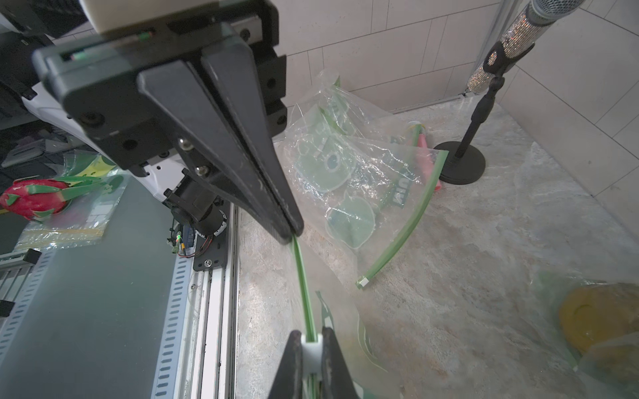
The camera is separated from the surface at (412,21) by 55.3 cm.
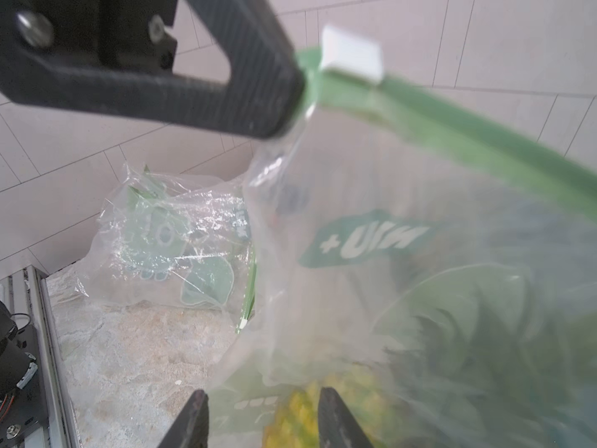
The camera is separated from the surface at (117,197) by 52.7 cm.
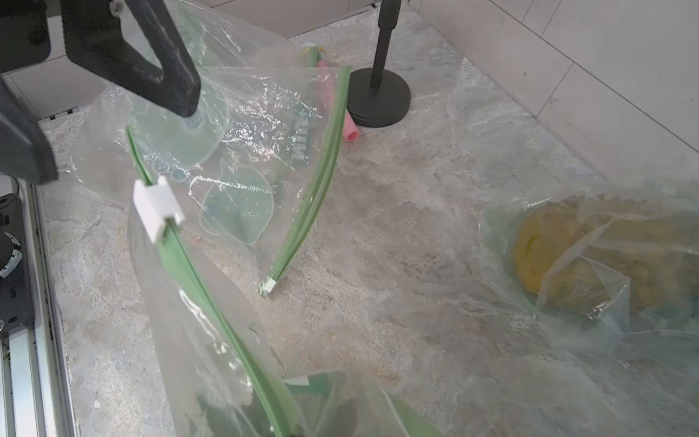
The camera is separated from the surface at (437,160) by 56.6 cm.
